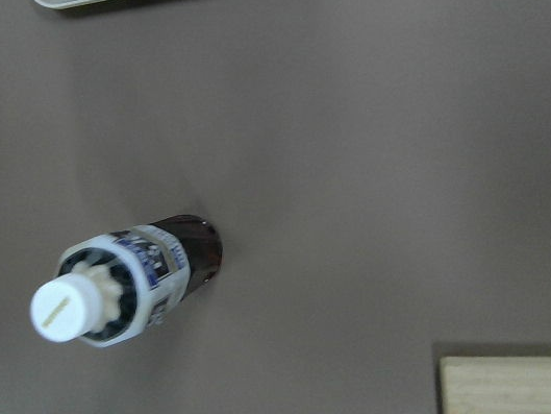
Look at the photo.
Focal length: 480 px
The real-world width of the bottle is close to 6.3 cm.
